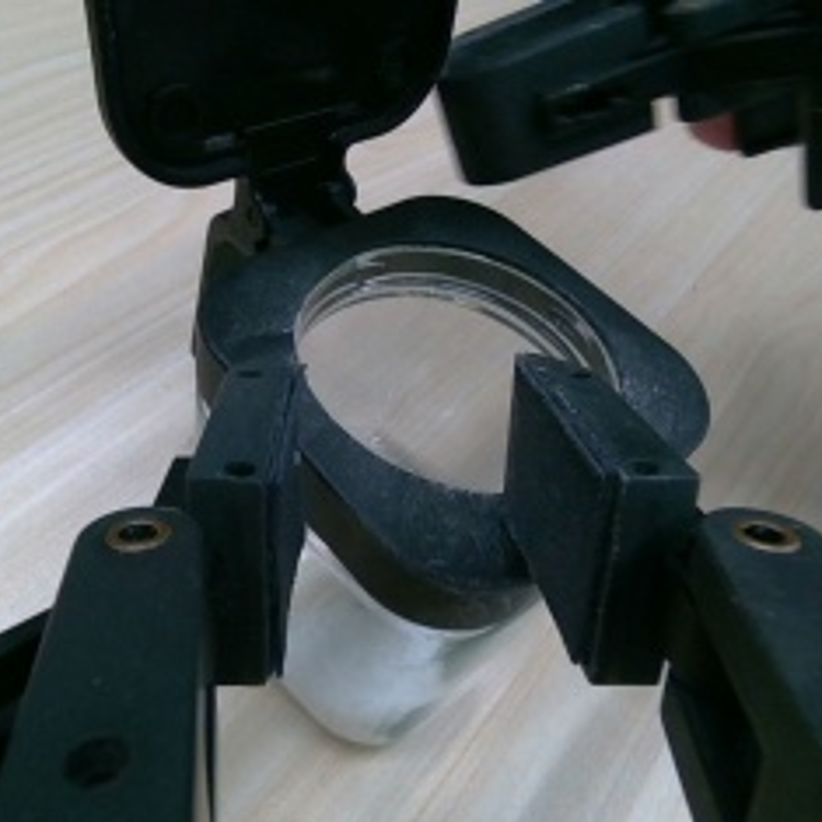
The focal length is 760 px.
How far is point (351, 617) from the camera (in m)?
0.128
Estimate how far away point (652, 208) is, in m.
0.331
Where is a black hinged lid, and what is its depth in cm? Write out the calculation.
Location: (246, 82)
Endpoints: (99, 92), (424, 92)
Apparent size = 424 - 99 = 325 px
Actual size: about 5.9 cm
Depth = focal length * actual size / apparent size = 760 * 5.9 / 325 = 13.8 cm
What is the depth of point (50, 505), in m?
0.189
